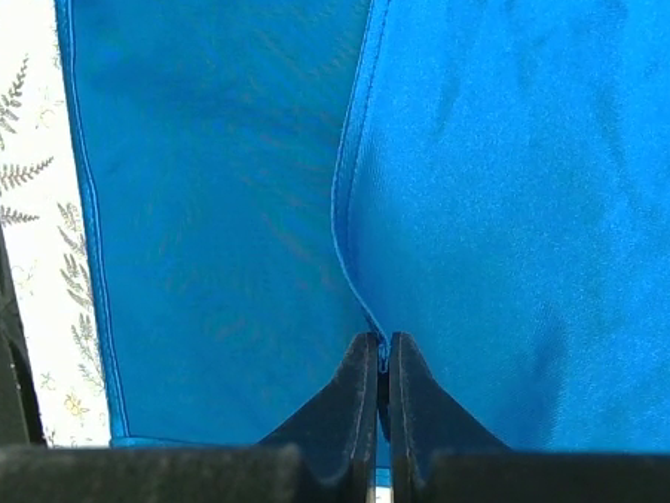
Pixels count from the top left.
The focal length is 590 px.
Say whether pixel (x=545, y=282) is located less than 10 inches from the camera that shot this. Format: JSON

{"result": true}

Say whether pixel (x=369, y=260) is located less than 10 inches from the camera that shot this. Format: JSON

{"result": true}

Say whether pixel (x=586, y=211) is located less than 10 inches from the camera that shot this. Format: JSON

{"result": true}

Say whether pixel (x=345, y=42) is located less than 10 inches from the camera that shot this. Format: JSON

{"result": true}

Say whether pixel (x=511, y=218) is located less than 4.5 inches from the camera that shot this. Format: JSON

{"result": false}

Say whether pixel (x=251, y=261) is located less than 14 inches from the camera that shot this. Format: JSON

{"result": true}

